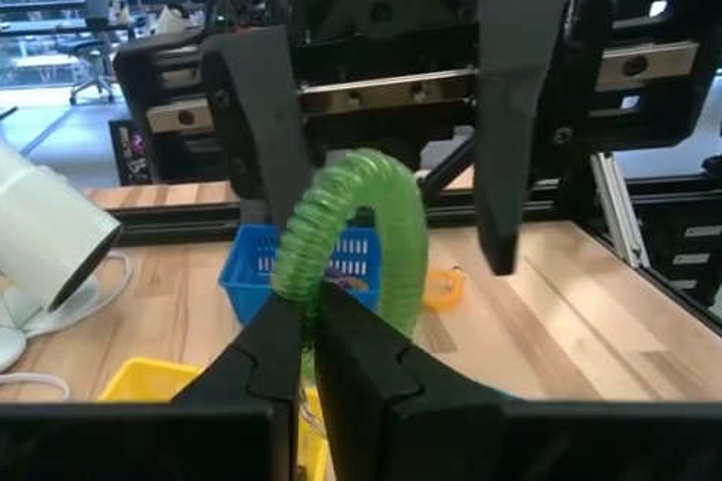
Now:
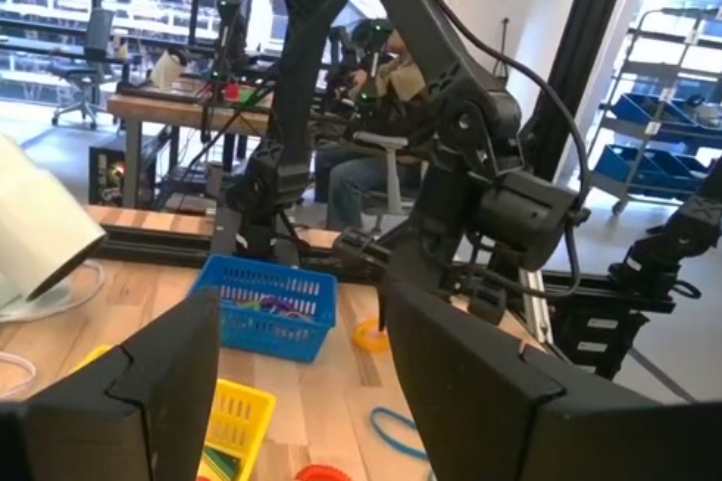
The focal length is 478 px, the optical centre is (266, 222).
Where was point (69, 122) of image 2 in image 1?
[87, 99]
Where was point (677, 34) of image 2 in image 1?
out of view
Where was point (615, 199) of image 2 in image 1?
hidden
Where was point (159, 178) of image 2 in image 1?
hidden
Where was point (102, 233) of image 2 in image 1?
[116, 224]
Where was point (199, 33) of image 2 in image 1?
out of view
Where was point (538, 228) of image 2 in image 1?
moved
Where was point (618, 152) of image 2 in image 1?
hidden
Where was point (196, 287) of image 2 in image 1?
[230, 265]
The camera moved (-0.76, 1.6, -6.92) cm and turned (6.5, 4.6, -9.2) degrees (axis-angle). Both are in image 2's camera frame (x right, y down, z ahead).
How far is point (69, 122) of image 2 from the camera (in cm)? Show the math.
Match in image 1: (87, 99)
Lens distortion: small
Without the rotation = (87, 99) rotated by (-6.5, -4.6, 9.2) degrees = (65, 122)
Parallax in x = 65 - 69 = -4 px, too small to triangulate
Estimated depth ≈ 386.8 cm
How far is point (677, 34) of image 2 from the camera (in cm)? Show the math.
Match in image 1: out of view, so can't triangulate
Estimated depth ≈ 344.3 cm
